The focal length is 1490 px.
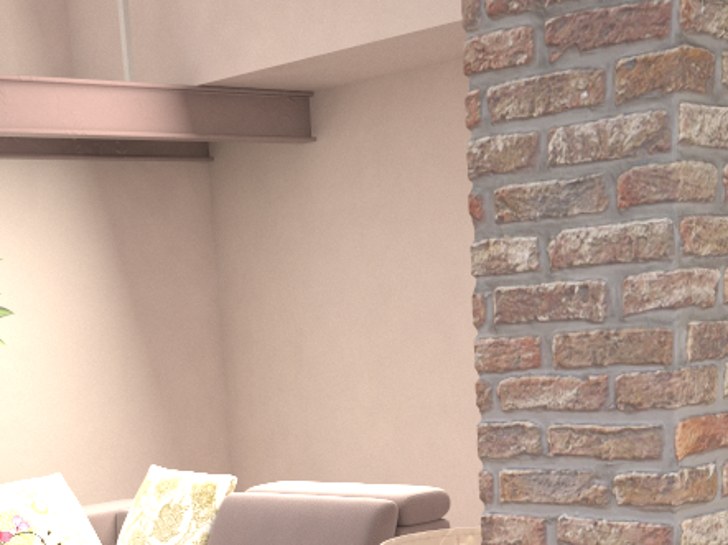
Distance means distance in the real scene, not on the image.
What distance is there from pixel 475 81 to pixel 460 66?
392 centimetres

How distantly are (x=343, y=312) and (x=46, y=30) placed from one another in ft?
5.88

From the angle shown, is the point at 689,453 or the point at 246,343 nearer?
the point at 689,453

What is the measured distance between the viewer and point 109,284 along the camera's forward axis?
23.3 ft

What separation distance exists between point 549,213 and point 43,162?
4683mm

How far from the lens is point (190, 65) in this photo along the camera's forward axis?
662 centimetres

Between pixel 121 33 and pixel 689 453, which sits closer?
pixel 689 453

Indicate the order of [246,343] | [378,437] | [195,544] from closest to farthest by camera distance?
[195,544]
[378,437]
[246,343]

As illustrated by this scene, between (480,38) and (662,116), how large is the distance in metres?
0.37

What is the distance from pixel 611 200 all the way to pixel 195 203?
5193mm

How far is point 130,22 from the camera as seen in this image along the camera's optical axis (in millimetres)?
6874

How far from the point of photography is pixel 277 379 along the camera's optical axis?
7315 millimetres

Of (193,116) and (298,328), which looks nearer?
(193,116)

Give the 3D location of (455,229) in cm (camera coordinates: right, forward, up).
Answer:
(38, 656, 16)

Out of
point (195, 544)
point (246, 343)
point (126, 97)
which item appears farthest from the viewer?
point (246, 343)

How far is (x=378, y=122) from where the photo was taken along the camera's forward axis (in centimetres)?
684

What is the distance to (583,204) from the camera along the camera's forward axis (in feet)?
8.19

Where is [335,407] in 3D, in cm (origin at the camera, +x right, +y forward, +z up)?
(-13, 706, -61)

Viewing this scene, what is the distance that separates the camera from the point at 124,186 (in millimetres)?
7206

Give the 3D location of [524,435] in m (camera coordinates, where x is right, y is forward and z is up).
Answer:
(0.27, 2.57, -0.27)

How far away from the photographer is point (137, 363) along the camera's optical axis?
718cm

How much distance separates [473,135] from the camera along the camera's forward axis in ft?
8.69

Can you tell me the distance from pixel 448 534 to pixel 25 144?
4.15 meters
